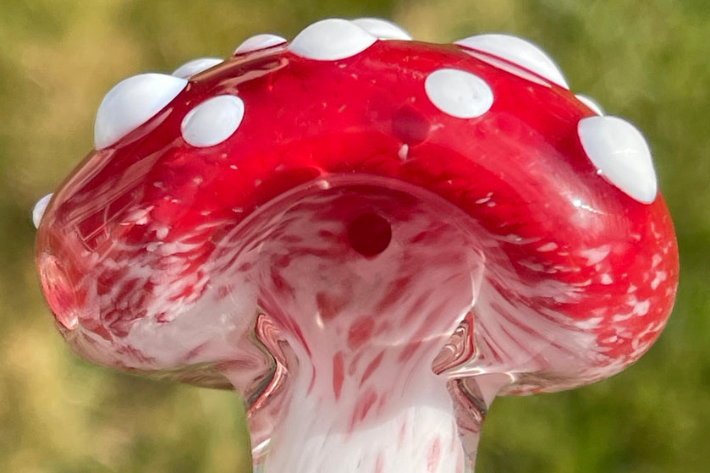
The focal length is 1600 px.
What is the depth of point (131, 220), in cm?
9.5
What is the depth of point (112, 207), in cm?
9.6
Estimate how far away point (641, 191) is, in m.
0.10
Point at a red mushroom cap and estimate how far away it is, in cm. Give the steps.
Location: (347, 138)
Edges: (36, 211), (663, 202)
Span in the image = sqrt((663 - 36)^2 + (211 - 202)^2) = 627 px
Physical span: about 3.7 cm
Distance from the camera = focal length * physical span / span in the image = 1600 * 3.7 / 627 = 9.4 cm
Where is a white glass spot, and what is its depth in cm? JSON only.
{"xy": [517, 54], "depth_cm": 10.0}
